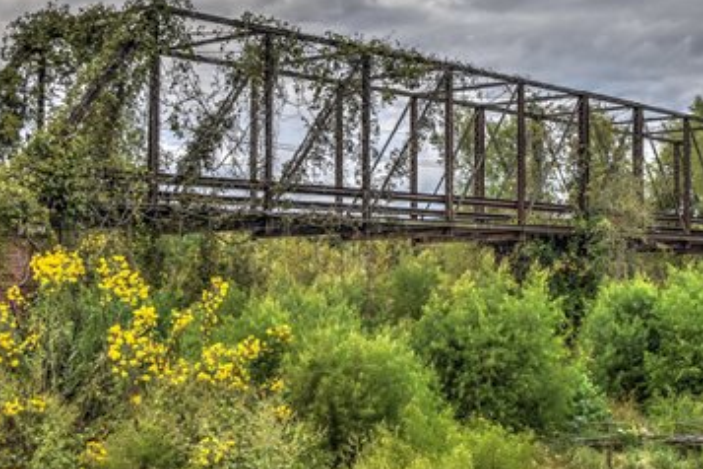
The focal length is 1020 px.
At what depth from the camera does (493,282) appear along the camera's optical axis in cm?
1509

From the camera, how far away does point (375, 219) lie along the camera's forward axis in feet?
63.3

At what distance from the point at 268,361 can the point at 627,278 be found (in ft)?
46.6

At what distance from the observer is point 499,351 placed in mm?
13881

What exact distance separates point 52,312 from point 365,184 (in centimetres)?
814

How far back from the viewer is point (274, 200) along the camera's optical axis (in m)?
17.7

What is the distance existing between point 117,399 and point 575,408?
702cm

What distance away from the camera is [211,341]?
43.1ft

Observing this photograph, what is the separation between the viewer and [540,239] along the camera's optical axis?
24.2 meters

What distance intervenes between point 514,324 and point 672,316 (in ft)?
15.8

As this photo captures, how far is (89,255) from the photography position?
14520 mm

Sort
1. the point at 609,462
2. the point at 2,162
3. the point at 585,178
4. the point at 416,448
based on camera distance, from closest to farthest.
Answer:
1. the point at 416,448
2. the point at 609,462
3. the point at 2,162
4. the point at 585,178

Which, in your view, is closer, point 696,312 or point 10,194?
point 10,194

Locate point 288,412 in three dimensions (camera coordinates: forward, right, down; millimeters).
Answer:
(11245, -679, 1949)

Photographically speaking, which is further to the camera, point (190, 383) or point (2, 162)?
point (2, 162)

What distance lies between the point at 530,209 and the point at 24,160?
12.7 m

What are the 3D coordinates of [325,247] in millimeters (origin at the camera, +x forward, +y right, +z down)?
(20013, -485, 251)

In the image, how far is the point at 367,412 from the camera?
444 inches

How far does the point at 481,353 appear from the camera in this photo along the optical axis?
14006 mm

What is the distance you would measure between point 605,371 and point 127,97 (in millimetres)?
9361

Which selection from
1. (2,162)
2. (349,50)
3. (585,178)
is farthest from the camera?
(585,178)

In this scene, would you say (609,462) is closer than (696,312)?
Yes

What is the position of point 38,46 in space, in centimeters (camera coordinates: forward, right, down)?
(1717, -506, -306)
